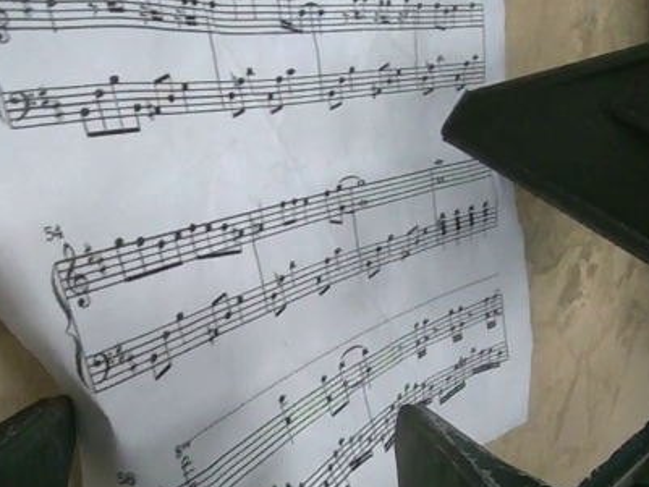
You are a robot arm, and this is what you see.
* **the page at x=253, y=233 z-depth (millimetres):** 187
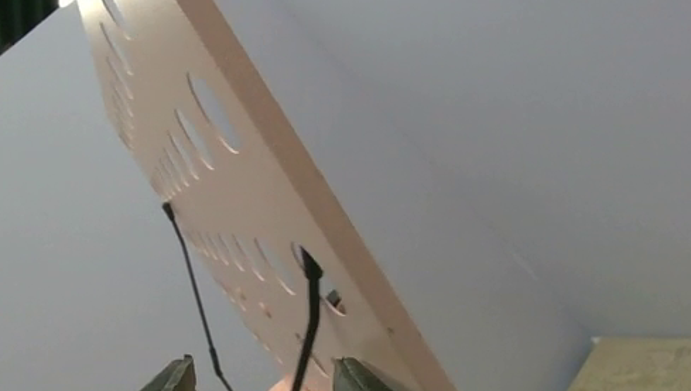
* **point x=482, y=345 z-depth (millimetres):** 948
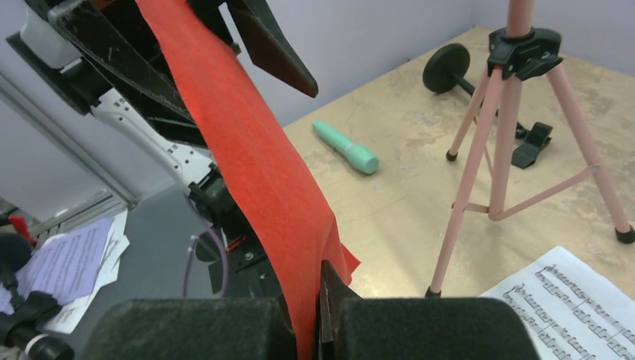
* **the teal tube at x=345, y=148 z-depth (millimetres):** 667
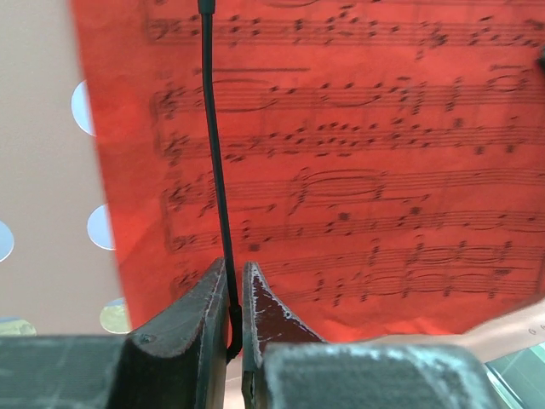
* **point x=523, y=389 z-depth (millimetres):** 557
